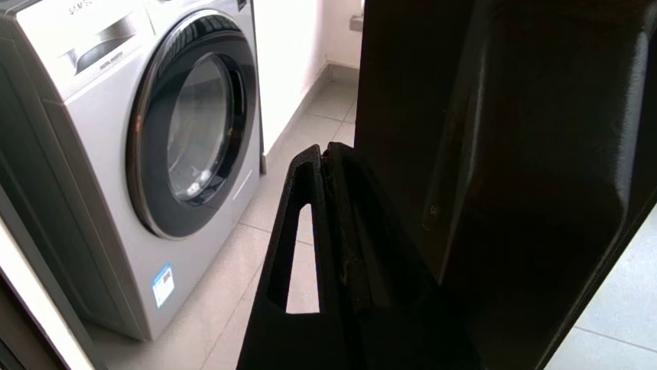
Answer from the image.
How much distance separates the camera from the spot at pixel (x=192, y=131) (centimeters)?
105.3
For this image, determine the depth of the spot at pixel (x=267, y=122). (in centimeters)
147.5
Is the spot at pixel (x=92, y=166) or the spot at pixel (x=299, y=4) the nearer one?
spot at pixel (x=92, y=166)
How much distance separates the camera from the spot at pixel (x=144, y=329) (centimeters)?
107.6
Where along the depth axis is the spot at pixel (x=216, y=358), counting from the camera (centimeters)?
114.5
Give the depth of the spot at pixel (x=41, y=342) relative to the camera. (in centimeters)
76.1
